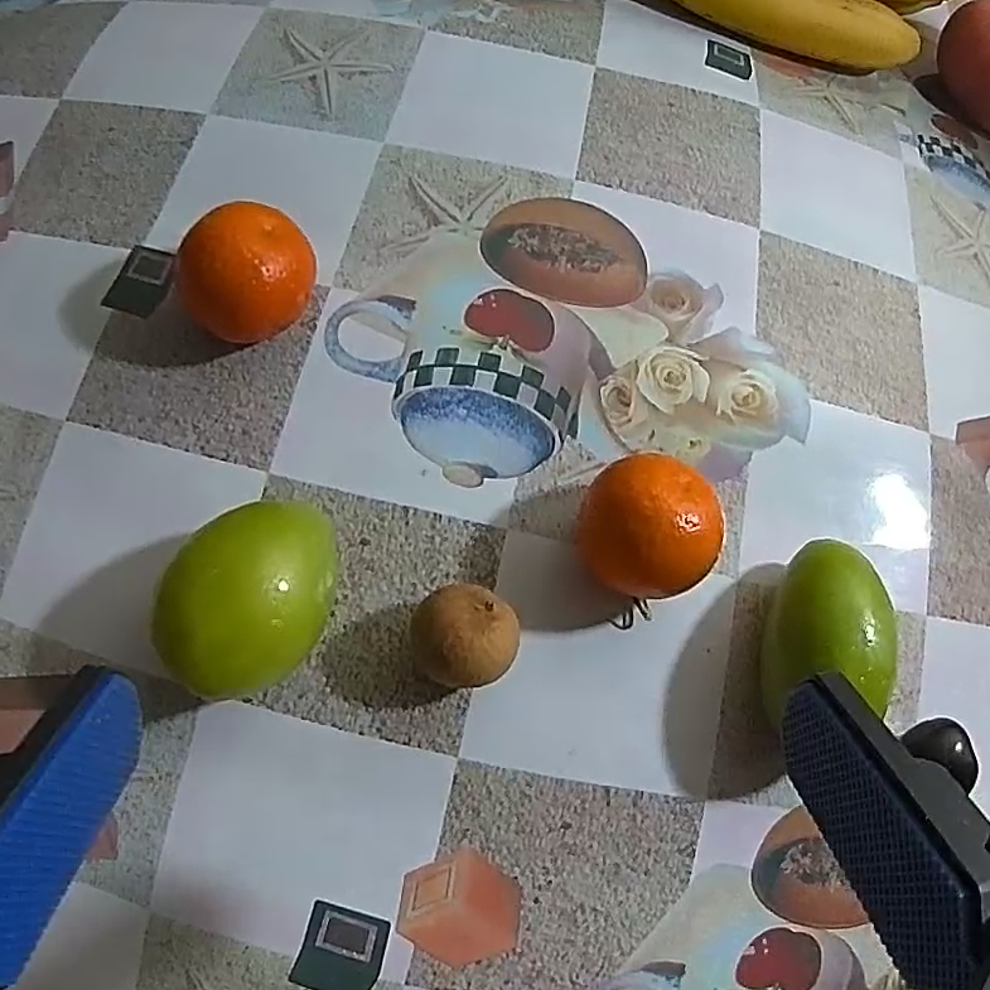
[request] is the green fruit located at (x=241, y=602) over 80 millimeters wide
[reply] No.
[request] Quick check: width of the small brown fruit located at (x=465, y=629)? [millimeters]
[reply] 25 millimeters.
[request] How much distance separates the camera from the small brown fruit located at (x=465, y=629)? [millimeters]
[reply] 171 millimeters.
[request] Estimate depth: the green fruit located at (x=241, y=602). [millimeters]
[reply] 159 millimeters.
